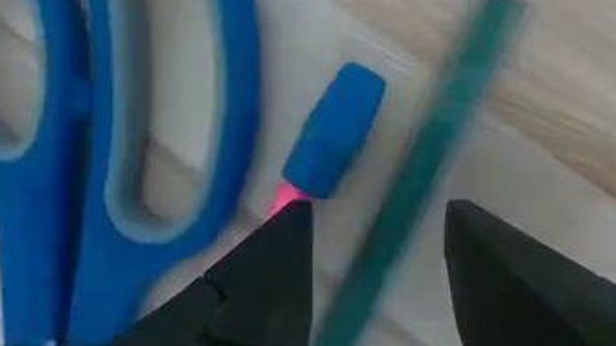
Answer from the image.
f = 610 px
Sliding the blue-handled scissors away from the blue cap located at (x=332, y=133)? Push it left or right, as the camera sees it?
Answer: left
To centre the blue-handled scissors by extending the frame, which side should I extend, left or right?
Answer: left
